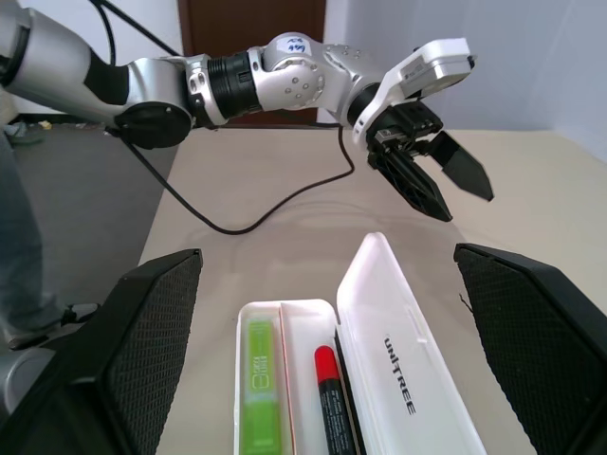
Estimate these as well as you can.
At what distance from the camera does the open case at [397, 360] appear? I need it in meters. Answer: It's roughly 0.235 meters from the lens.
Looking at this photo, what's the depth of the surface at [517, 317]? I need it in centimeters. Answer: Roughly 7.4 centimeters.
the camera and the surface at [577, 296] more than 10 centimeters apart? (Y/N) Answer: N
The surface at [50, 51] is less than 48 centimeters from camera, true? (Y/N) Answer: Y
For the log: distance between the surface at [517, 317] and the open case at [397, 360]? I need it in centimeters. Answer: 17.5 centimeters
